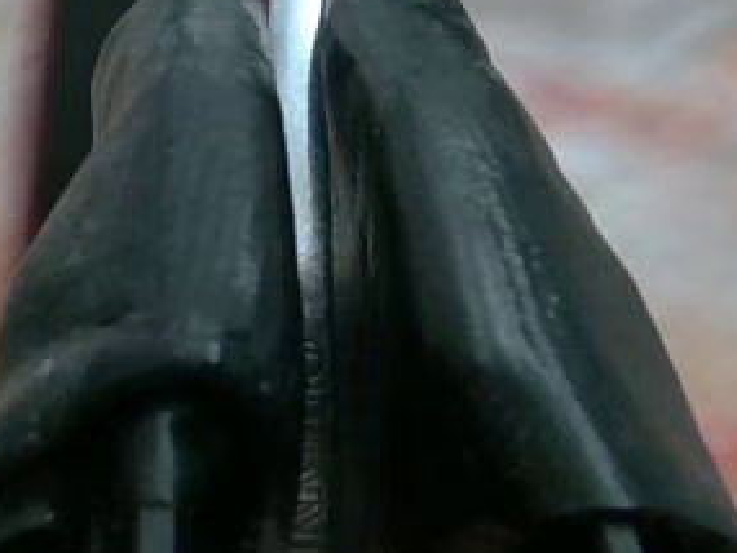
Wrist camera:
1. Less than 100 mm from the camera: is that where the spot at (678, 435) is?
Yes.
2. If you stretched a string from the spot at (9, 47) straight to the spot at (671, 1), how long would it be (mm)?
278 mm.
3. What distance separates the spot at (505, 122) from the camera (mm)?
71 mm.
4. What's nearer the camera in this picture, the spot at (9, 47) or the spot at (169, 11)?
The spot at (169, 11).
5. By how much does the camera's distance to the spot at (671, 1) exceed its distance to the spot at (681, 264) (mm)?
144 mm.
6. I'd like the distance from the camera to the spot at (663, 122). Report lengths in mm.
369 mm.
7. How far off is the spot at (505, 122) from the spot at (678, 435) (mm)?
23 mm.
